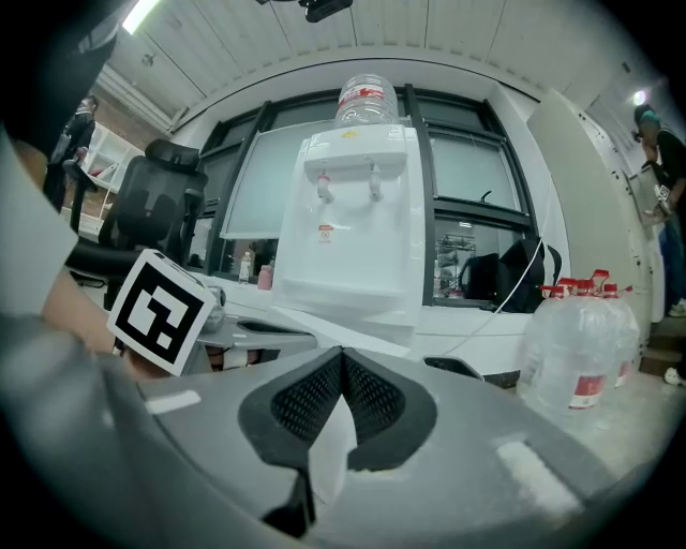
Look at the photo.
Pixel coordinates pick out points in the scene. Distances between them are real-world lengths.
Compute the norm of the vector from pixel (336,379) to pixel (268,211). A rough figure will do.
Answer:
1.38 m
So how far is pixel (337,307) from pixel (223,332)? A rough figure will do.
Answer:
0.19 m
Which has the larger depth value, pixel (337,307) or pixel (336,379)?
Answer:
pixel (337,307)
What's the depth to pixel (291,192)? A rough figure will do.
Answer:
0.35 m
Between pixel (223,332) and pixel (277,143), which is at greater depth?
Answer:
pixel (277,143)
